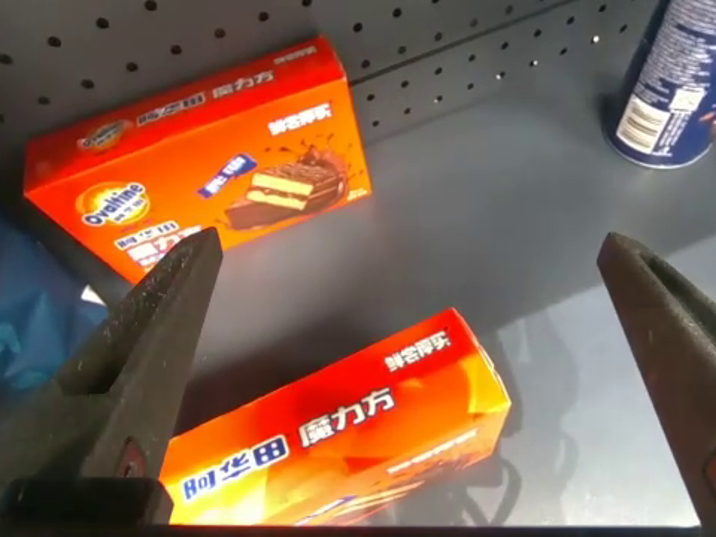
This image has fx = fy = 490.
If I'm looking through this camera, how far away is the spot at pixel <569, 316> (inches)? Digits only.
10.6
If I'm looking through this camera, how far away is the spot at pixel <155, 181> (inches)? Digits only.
10.5
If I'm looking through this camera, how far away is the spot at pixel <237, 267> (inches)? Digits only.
12.6
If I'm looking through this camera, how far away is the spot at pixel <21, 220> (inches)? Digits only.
11.6
